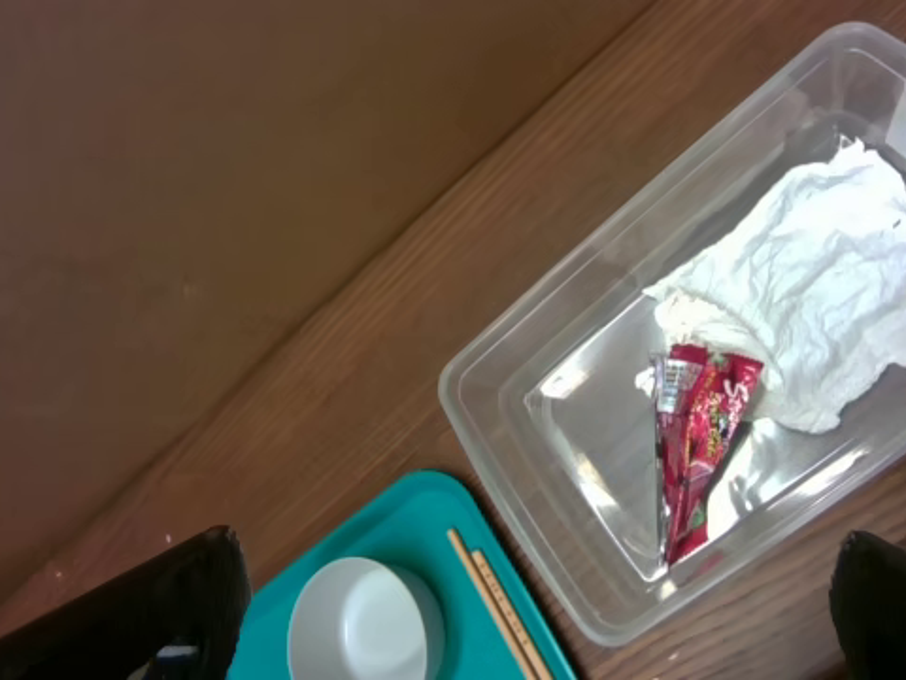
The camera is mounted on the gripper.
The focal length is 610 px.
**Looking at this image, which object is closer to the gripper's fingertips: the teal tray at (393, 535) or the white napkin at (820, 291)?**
white napkin

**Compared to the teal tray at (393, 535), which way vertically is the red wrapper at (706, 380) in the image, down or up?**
up

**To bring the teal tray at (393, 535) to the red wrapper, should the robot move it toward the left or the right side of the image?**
right

